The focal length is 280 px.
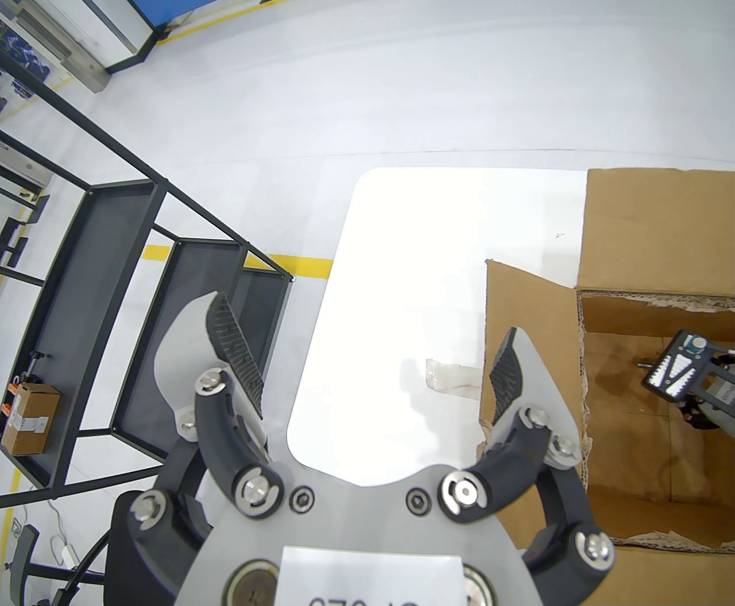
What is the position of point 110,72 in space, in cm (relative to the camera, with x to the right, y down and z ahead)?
(-255.6, -245.4, 255.2)

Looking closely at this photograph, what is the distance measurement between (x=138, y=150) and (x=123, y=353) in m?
1.561

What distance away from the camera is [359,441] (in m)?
0.438

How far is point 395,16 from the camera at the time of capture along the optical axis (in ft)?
5.336

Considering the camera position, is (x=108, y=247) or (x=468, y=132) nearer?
(x=108, y=247)

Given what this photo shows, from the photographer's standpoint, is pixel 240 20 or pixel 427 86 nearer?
pixel 427 86

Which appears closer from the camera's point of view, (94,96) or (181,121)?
(181,121)

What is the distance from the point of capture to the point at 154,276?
5.135 feet

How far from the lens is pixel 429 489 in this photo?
0.060 metres

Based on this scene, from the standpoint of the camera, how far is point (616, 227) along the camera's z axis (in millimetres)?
250

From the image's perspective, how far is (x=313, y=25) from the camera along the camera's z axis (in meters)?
1.818

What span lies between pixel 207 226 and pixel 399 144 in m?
1.139

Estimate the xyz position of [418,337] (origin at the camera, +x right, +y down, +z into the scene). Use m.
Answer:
(0.105, 0.049, 0.461)

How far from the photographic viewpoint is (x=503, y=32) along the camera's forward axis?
4.484ft

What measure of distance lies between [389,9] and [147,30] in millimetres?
2496

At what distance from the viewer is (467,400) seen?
415mm

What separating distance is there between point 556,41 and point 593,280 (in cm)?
184.5
